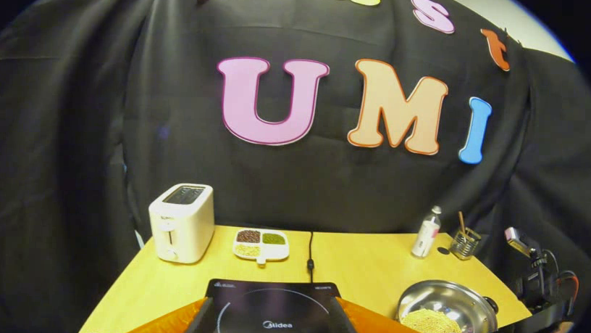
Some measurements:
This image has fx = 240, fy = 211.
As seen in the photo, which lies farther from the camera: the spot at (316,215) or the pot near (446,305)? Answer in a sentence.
That would be the spot at (316,215).

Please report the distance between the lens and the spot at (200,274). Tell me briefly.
About 0.441 meters from the camera.

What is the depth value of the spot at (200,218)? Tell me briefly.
Depth: 0.508 meters.

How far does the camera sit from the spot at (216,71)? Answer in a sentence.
The depth is 0.603 meters.

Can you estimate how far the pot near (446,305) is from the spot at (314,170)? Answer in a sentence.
It's about 0.541 meters.

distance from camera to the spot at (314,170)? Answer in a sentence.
The depth is 0.679 meters.

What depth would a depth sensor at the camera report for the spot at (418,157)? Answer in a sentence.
Its depth is about 0.682 meters.

